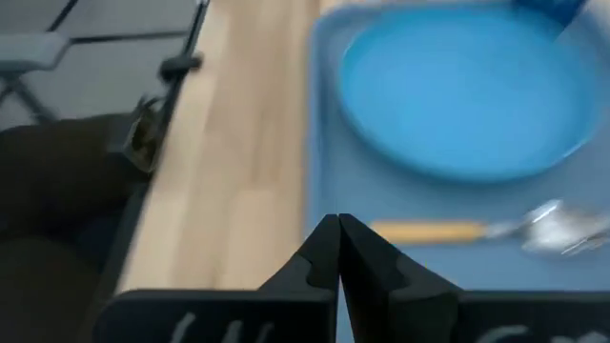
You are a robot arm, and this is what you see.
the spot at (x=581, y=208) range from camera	243 mm
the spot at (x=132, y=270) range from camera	275 mm
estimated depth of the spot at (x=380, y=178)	284 mm
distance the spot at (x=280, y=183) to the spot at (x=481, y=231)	178 mm
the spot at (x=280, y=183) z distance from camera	301 mm
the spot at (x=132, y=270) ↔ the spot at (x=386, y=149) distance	255 mm
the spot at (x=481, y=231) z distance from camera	240 mm
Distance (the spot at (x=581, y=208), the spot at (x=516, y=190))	46 mm
